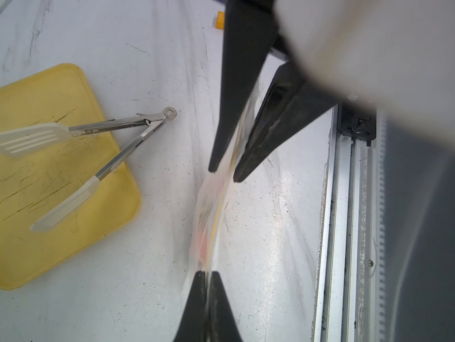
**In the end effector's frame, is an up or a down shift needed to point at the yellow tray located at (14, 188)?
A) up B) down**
B)

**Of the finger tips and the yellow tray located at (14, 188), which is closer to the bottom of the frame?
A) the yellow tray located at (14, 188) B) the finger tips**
B)

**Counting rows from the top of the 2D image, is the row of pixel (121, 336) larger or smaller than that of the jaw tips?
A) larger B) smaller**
A)

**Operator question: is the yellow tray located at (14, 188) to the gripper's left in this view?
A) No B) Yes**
B)

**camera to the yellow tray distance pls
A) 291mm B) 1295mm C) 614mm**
A)

